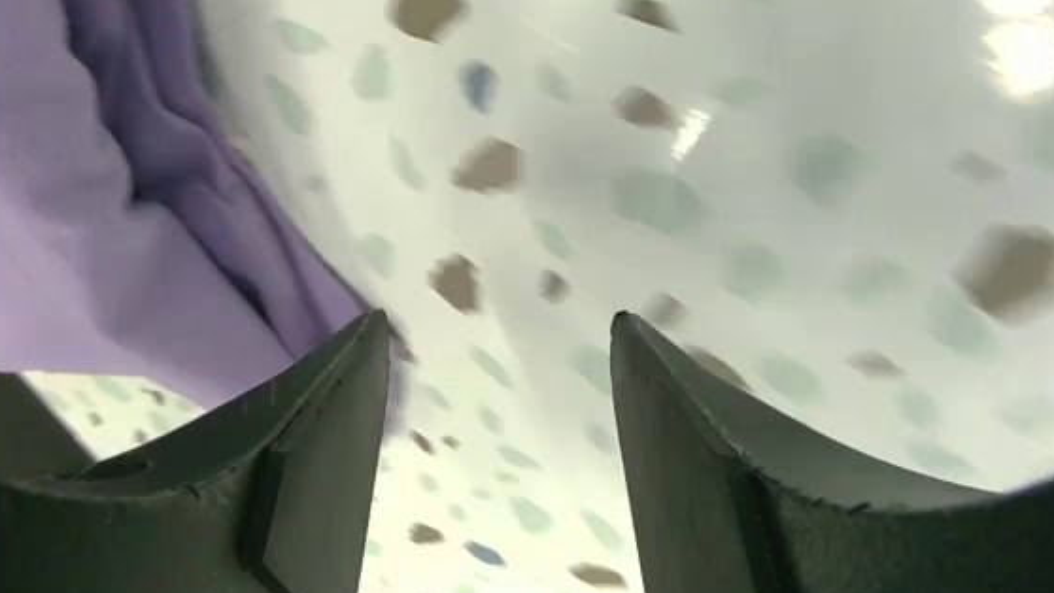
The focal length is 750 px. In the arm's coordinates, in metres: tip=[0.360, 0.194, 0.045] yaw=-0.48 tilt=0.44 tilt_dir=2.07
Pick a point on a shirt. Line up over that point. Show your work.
Shirt: pixel (38, 150)
Where the gripper would land: (558, 222)
Offset right in the image ~ -0.087 m
Offset up in the image ~ 0.033 m
Image right, in the arm's axes = (cos(yaw), sin(yaw)) = (cos(-0.48), sin(-0.48)) = (0.887, -0.462)
Image up, in the arm's axes = (-sin(yaw), cos(yaw)) = (0.462, 0.887)
Move = offset right * image right + offset up * image up = -0.087 * (0.887, -0.462) + 0.033 * (0.462, 0.887) = (-0.062, 0.069) m
Target = tip + move = (0.360, 0.194) + (-0.062, 0.069) = (0.298, 0.263) m
Distance to move = sqrt((-0.062)**2 + 0.069**2) = 0.093 m
Lined up to begin with (within 0.02 m)? 0.093 >= 0.02, so no
